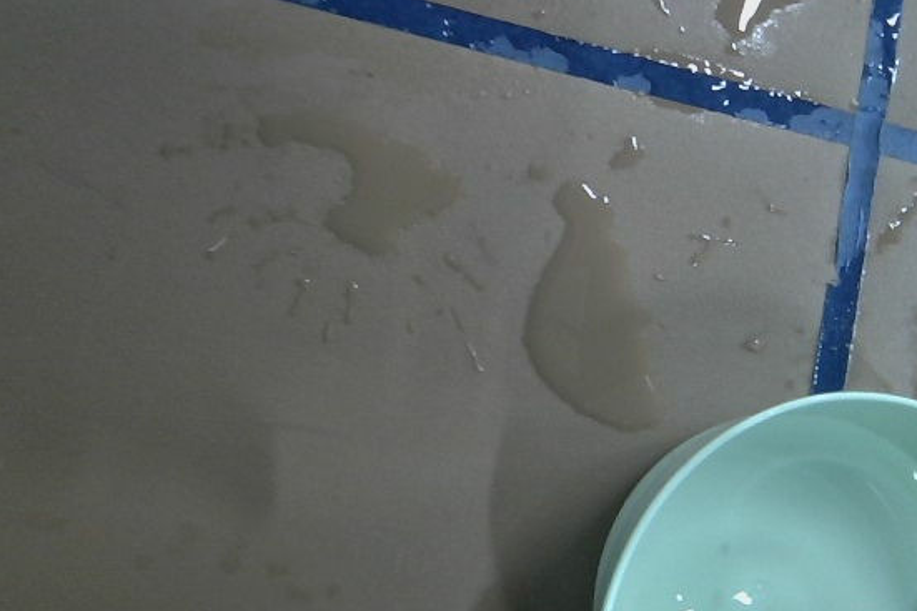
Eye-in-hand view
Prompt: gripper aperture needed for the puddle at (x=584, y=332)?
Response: Just about 3.1 centimeters.

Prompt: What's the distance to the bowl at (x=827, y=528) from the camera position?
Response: Around 21.3 centimeters.

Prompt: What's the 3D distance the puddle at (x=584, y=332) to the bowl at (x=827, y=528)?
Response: Straight line: 8.6 centimeters.

